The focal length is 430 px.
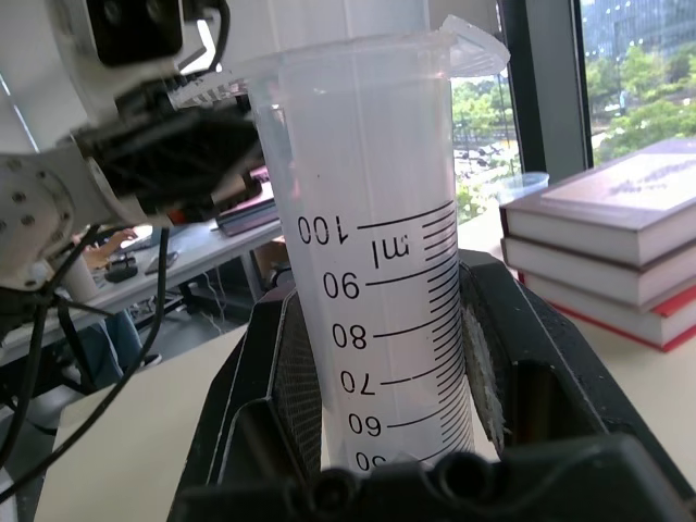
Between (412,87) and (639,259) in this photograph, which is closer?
(412,87)

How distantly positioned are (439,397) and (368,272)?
31mm

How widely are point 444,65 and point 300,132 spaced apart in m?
0.025

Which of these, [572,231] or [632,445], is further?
[572,231]

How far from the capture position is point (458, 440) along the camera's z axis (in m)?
0.088

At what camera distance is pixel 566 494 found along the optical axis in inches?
2.04

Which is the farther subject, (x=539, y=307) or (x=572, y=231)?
(x=572, y=231)

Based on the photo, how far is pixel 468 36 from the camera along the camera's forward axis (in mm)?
68

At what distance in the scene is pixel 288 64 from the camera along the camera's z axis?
2.52 inches

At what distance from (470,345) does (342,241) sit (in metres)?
0.032

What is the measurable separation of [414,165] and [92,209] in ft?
0.691

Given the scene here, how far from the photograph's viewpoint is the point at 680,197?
346 millimetres

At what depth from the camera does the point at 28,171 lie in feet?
0.683

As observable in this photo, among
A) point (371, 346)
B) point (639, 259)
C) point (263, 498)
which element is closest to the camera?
point (263, 498)

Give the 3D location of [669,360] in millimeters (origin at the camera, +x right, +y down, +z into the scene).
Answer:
(257, 78, 335)

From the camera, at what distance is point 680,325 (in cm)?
35.6

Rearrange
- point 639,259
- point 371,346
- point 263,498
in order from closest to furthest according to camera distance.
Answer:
point 263,498 < point 371,346 < point 639,259

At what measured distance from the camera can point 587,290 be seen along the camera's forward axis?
390 millimetres

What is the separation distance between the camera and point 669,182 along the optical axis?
0.383 m

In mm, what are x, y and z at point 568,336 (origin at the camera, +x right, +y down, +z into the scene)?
(33, 11, 63)

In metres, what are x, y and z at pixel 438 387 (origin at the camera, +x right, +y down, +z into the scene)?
(0.018, 0.024, 0.082)

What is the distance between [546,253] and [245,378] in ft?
1.396

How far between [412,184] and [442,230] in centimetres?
1.0
